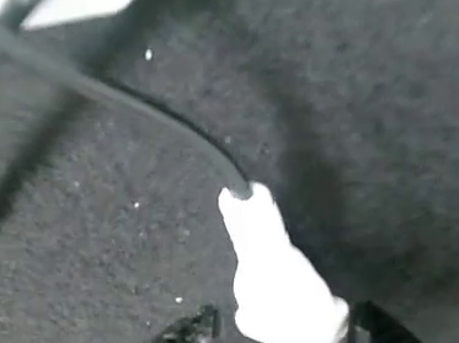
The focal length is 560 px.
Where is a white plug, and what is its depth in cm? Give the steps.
Pixel: (289, 310)
Edges: (237, 307), (307, 260)
Apparent size = √((307 − 237)² + (307 − 260)²) = 84 px
Actual size ≈ 1.8 cm
Depth = focal length × actual size / apparent size = 560 × 1.8 / 84 = 12.0 cm
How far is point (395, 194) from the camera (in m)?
0.11
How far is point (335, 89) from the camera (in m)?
0.09
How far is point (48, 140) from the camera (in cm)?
11.2
